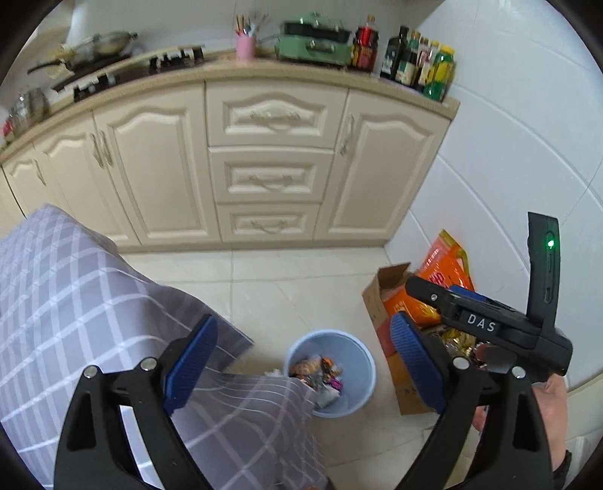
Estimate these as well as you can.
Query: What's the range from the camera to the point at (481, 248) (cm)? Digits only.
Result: 58.4
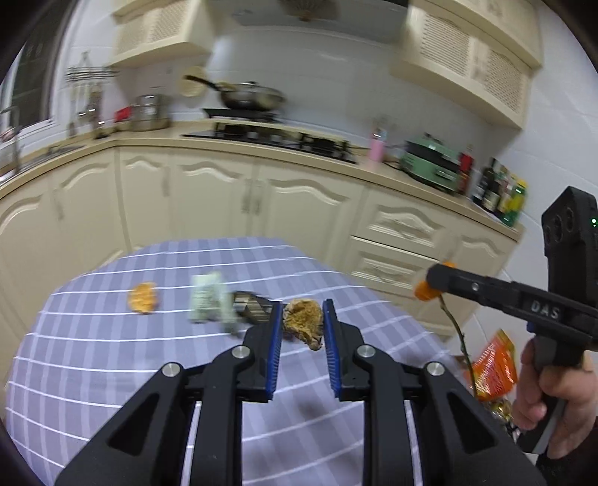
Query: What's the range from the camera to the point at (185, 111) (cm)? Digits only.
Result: 119.8
